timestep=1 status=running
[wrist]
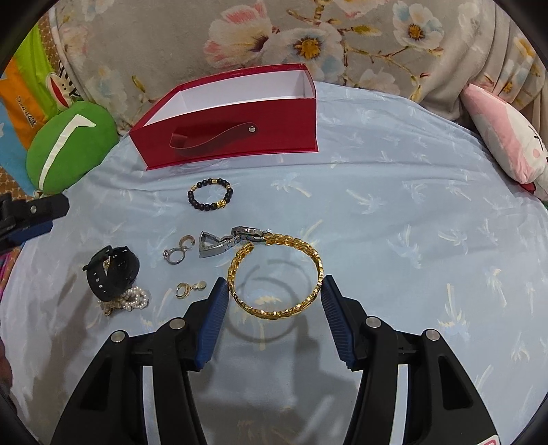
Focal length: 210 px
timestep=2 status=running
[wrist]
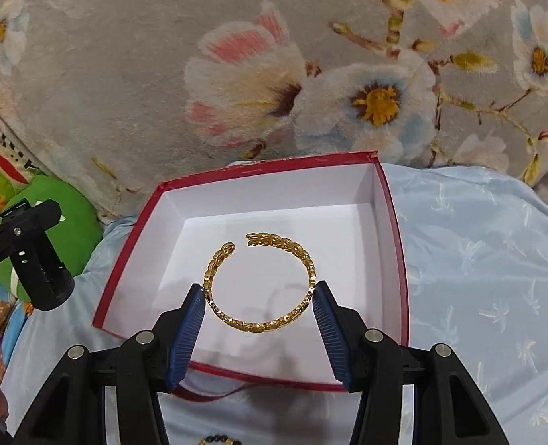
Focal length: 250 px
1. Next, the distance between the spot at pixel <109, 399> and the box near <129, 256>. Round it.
Somewhere around 21cm.
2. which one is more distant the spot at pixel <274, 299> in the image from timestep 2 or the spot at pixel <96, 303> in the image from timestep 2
That's the spot at pixel <96, 303> in the image from timestep 2.
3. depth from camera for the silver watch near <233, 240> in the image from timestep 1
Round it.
Roughly 20cm from the viewpoint.
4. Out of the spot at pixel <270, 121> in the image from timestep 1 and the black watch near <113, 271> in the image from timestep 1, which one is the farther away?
The spot at pixel <270, 121> in the image from timestep 1, it's more distant.
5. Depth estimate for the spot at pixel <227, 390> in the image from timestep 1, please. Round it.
Depth: 12cm.
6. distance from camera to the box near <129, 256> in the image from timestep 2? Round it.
Maybe 30cm.
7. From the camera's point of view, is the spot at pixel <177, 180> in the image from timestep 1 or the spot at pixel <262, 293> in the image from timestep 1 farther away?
Farther: the spot at pixel <177, 180> in the image from timestep 1
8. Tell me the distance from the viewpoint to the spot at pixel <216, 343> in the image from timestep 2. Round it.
I'd estimate 26cm.
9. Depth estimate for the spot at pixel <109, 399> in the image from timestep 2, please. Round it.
I'd estimate 21cm.
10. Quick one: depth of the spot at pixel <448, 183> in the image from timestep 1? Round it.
25cm or so.
